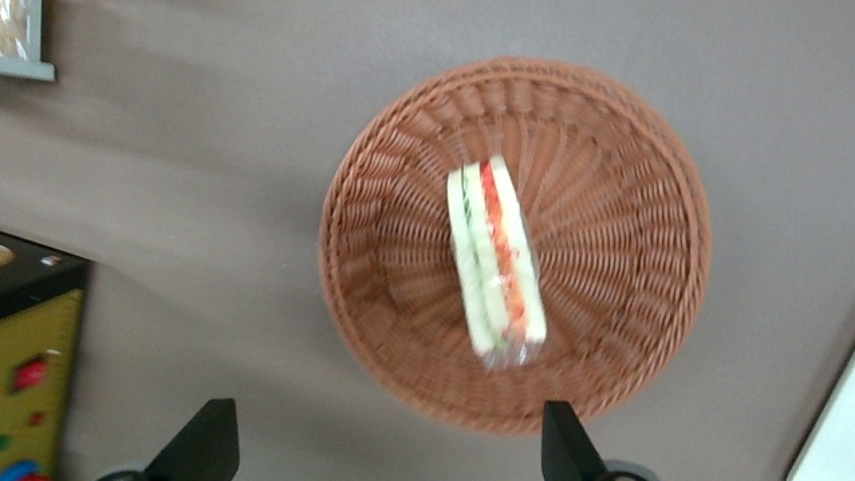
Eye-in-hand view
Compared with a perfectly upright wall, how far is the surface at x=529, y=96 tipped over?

32°

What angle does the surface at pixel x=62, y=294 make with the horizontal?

86°

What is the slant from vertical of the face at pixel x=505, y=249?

52°

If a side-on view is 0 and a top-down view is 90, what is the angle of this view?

77°

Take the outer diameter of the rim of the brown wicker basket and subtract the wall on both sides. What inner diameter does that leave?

273 mm

